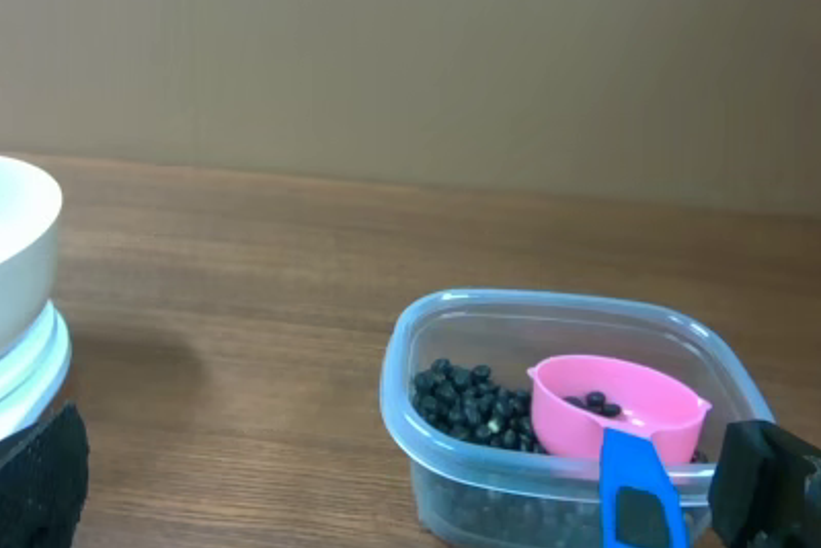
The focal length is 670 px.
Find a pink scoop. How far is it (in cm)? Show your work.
Pixel: (672, 434)
Edge pixels: (532, 402), (704, 416)
Size in the image = sqrt((704 - 532)^2 + (416 - 402)^2) = 173 px
Real size ≈ 7.1 cm
Distance from the camera = focal length * real size / size in the image = 670 * 7.1 / 173 = 27.5 cm
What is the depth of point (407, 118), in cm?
61.3
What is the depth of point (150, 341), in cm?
39.7
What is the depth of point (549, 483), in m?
0.237
